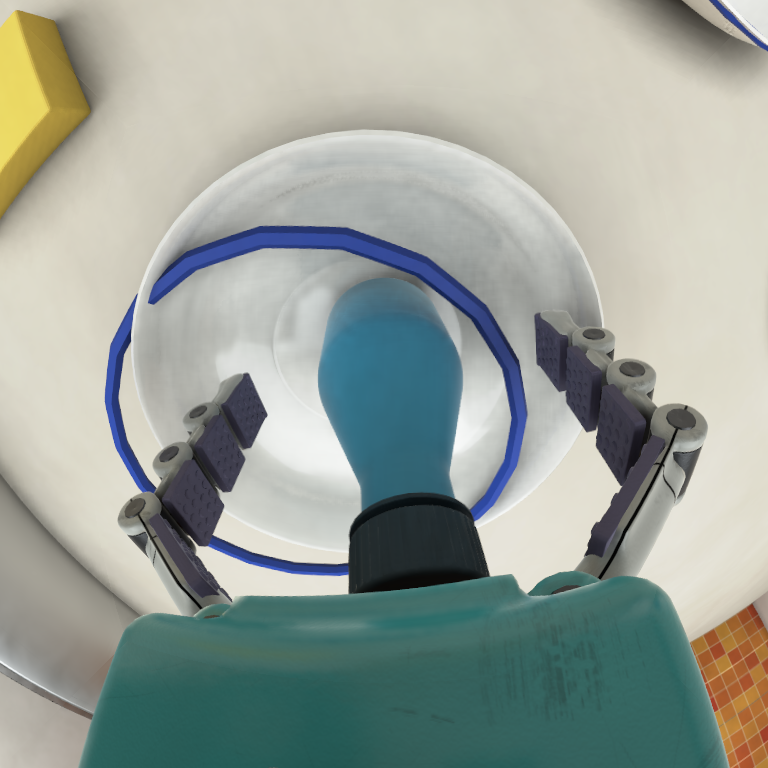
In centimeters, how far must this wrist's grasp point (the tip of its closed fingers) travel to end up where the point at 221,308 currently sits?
8.5

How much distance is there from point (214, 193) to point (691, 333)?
11.50 inches

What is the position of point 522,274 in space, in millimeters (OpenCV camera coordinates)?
(62, -49, 158)

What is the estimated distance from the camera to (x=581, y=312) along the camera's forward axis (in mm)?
141

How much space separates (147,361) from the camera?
0.14 metres

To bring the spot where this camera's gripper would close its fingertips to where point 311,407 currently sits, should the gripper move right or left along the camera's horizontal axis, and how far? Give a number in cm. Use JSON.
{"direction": "left", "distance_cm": 4.4}

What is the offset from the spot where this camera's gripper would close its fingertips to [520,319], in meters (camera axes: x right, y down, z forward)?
(0.063, -0.025, 0.026)

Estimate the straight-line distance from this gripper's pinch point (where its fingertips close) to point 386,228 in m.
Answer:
0.06

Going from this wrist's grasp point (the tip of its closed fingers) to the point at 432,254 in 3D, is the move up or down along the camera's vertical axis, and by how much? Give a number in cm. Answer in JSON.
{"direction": "up", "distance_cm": 5.2}

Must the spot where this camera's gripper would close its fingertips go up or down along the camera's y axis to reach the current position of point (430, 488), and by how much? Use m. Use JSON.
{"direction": "down", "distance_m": 0.031}

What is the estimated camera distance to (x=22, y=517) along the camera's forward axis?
258 millimetres

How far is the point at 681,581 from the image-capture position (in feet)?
1.52

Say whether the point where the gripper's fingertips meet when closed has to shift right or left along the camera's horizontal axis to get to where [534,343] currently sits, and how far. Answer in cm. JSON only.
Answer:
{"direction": "right", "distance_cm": 7.1}

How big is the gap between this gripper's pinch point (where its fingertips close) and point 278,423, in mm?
89

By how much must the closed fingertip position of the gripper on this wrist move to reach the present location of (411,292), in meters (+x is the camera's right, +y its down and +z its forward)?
(0.009, -0.032, 0.008)

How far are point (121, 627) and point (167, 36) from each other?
59.2 cm

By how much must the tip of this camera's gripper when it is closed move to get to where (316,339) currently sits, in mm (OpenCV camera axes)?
(-37, -15, 40)

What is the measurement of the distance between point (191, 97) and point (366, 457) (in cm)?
17.7

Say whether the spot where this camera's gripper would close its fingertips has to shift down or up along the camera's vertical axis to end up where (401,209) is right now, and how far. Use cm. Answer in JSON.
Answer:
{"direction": "up", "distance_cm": 6.6}

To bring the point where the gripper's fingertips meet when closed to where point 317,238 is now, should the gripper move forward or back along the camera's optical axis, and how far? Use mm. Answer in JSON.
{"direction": "back", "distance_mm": 33}
